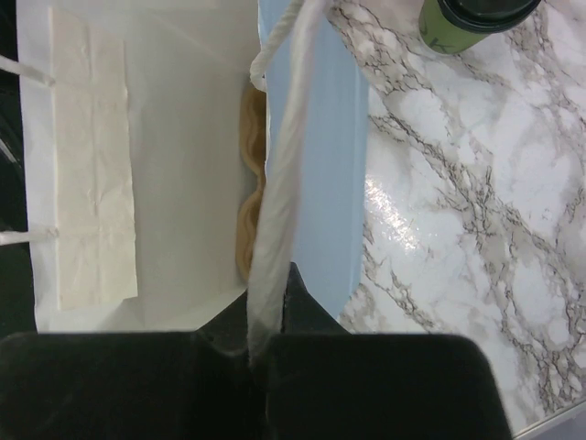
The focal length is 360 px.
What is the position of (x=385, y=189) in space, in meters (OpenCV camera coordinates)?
(0.104, -0.037, 0.413)

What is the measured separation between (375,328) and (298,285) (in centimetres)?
35.2

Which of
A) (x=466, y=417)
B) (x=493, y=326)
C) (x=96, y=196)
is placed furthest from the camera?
(x=493, y=326)

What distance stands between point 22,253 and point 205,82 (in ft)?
1.201

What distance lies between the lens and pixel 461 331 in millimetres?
426

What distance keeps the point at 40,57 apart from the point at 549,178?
46.7cm

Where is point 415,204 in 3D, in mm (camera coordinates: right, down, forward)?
(138, -20, 413)

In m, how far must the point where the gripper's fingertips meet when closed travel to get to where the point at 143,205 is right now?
0.119

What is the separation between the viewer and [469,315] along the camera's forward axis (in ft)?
1.389

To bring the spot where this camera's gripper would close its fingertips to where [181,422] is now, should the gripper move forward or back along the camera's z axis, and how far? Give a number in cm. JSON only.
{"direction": "back", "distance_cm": 11.5}

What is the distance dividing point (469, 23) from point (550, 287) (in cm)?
31.0

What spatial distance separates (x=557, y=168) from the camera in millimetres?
396

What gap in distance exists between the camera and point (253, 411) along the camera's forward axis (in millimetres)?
63

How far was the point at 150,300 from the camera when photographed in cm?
23.1

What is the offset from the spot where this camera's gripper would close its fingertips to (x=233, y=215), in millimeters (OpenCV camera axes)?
(-48, -25, 164)

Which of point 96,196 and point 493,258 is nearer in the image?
point 96,196

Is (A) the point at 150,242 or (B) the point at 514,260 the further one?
(B) the point at 514,260

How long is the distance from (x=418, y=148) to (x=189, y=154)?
262 mm

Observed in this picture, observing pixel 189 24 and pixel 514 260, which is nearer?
pixel 189 24

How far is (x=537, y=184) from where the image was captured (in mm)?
400

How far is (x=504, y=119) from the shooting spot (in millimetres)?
394

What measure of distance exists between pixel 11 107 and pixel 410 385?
556 millimetres

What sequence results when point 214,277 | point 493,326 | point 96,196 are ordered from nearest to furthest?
point 96,196
point 214,277
point 493,326

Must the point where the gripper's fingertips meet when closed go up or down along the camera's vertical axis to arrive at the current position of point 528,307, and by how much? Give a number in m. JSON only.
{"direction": "down", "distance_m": 0.081}

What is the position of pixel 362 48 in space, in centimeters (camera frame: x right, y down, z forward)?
(7.4, -19.2, 39.6)

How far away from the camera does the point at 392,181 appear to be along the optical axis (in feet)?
1.350

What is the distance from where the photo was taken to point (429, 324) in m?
0.428
